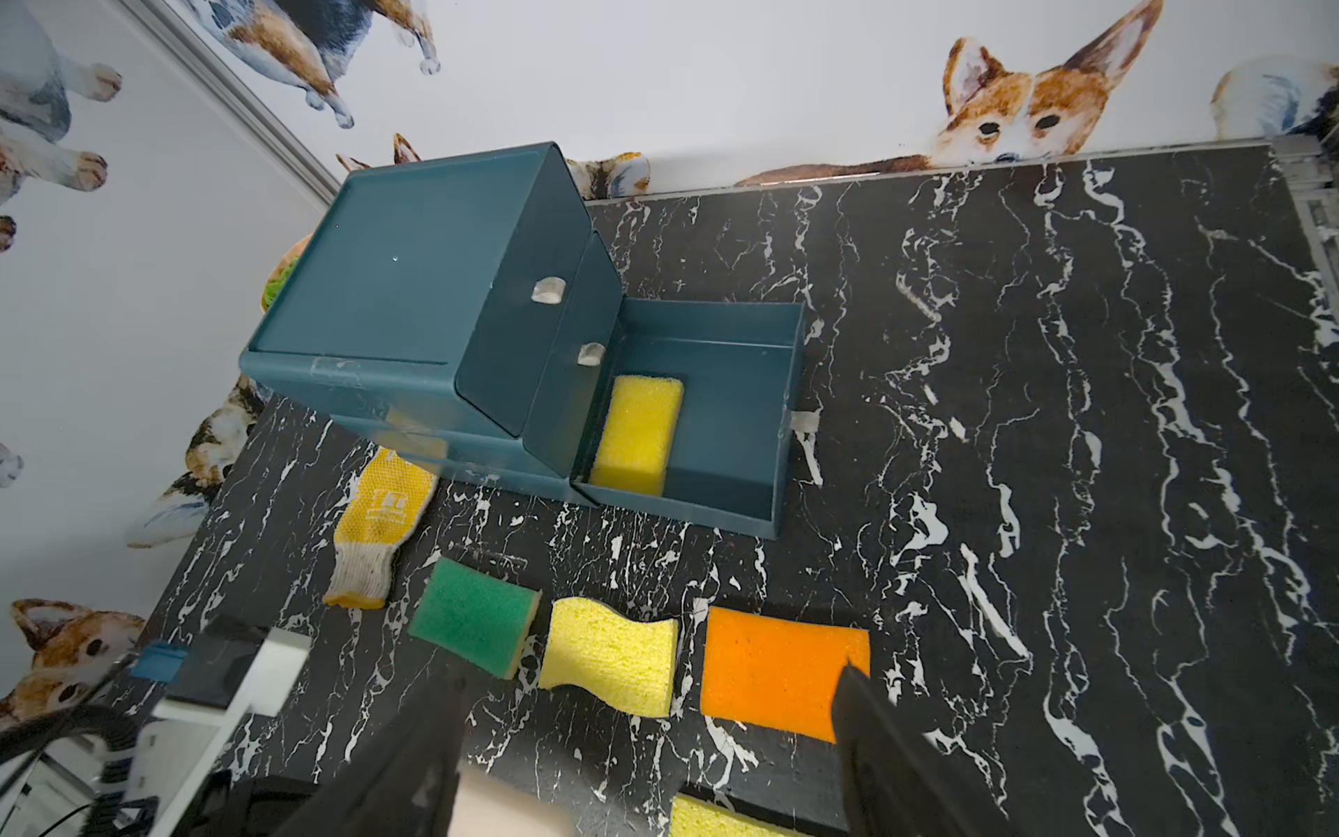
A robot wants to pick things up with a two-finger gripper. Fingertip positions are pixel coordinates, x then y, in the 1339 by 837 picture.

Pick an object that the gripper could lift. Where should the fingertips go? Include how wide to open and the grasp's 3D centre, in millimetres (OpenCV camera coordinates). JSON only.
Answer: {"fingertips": [[460, 666], [499, 566]], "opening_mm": 87, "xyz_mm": [-161, 168, 444]}

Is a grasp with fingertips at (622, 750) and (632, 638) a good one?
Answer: No

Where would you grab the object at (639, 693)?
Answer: [[603, 715], [626, 596]]

